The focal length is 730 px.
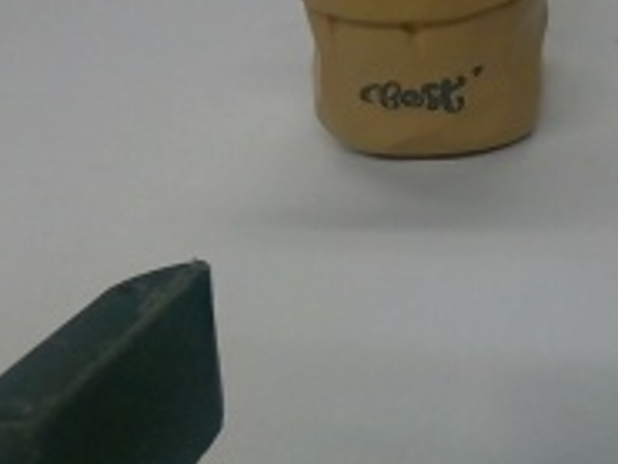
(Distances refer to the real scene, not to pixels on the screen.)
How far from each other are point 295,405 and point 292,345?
2.0cm

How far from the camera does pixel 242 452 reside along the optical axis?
0.199m

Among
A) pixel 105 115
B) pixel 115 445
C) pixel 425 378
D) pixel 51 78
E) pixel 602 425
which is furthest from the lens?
pixel 51 78

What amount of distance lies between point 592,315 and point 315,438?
0.083 meters

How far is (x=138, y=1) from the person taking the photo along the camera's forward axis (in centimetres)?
36.4

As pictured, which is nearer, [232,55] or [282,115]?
[282,115]

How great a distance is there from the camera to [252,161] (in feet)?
0.891

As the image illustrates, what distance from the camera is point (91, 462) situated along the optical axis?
73 millimetres

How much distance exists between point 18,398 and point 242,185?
7.80 inches

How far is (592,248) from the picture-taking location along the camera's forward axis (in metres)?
0.205

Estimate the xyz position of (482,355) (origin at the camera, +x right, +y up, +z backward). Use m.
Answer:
(0.048, -0.034, -0.195)

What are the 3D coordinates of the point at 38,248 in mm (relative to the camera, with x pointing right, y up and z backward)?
(-90, -6, -273)

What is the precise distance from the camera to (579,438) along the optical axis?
0.172 meters

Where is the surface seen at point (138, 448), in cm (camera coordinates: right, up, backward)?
(-1.7, -2.3, -8.1)

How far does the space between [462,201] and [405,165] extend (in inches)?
1.06

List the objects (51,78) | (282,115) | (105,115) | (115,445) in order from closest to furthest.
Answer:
(115,445)
(282,115)
(105,115)
(51,78)

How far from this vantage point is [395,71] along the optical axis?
215mm

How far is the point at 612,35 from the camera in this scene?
26.3cm

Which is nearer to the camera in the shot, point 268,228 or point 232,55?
point 268,228

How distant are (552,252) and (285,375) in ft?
0.282

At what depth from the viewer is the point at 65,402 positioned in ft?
0.228

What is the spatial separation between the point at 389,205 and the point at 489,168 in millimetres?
36

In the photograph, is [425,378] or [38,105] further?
[38,105]
